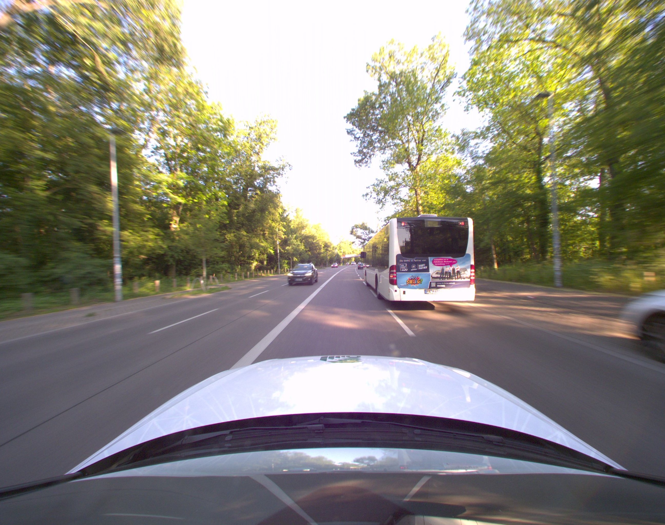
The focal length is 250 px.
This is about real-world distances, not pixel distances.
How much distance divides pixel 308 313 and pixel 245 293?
24.8 feet

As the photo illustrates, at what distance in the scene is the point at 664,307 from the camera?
3.65 metres

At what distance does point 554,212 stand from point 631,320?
9.08 meters

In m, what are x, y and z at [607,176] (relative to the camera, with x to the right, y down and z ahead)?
(10.19, -3.16, 9.38)

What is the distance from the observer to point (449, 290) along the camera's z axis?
21.6 feet

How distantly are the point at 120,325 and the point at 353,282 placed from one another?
15.5 m

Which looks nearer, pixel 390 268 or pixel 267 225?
pixel 390 268

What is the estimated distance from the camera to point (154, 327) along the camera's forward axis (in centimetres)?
668

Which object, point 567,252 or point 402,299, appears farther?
point 567,252

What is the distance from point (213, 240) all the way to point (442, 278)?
1409 cm

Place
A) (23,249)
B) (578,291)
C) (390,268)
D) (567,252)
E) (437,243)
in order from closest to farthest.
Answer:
1. (437,243)
2. (390,268)
3. (578,291)
4. (23,249)
5. (567,252)

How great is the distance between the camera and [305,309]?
8606mm

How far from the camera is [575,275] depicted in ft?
34.3

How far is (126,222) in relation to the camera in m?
19.7

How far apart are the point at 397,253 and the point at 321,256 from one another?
6342cm

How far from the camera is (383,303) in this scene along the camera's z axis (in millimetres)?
9631

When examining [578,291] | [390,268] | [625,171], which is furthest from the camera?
[578,291]

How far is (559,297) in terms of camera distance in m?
9.11

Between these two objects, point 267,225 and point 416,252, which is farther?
point 267,225

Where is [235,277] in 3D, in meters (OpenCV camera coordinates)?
(-11.11, 1.79, 27.33)

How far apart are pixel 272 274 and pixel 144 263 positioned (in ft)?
64.3

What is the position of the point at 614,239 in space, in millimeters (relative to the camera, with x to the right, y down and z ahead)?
(10102, -777, 9076)

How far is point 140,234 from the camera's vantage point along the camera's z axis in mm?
19069
